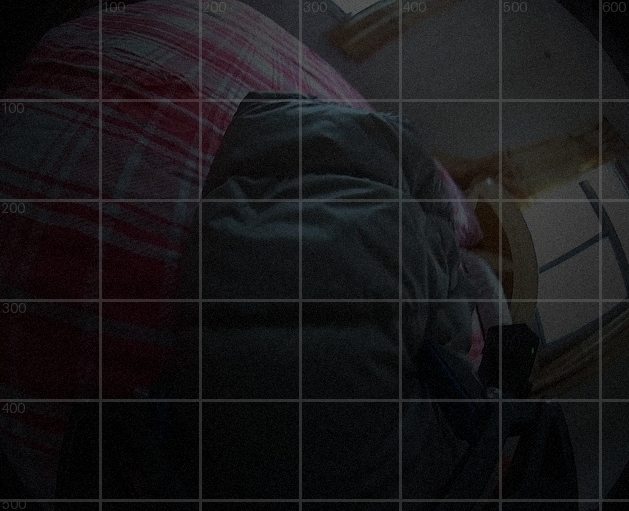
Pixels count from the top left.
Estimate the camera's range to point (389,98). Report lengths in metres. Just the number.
1.75

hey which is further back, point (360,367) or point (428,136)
point (428,136)

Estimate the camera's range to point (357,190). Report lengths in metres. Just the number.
0.09

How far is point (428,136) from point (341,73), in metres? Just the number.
1.01

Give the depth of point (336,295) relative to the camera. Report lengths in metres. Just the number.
0.08

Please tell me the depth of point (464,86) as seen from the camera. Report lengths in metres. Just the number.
1.48

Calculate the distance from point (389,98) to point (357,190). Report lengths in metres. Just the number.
2.36

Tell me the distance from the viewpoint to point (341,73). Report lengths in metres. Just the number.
1.51

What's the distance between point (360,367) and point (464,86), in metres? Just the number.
2.68

